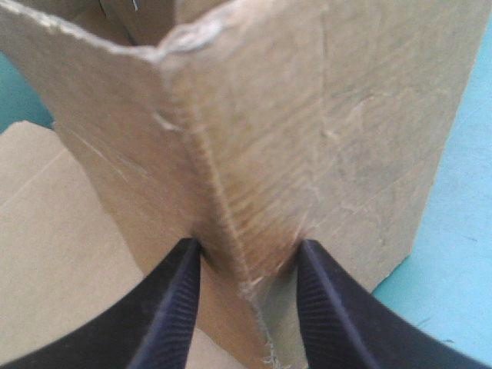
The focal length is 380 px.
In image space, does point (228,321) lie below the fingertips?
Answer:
Yes.
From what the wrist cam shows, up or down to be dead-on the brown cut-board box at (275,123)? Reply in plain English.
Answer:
For the jaws to point directly at the brown cut-board box at (275,123), the camera frame direction is up.
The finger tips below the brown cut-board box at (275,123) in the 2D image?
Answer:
Yes.
